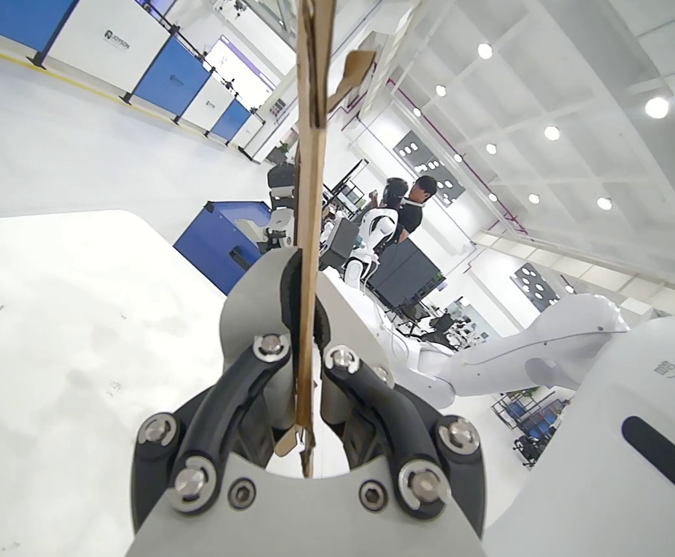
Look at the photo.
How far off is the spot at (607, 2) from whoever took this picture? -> The spot at (607, 2) sits about 12.2 feet away.
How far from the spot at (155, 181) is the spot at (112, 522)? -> About 9.7 feet.
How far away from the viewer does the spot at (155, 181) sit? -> 8.6 feet, roughly.
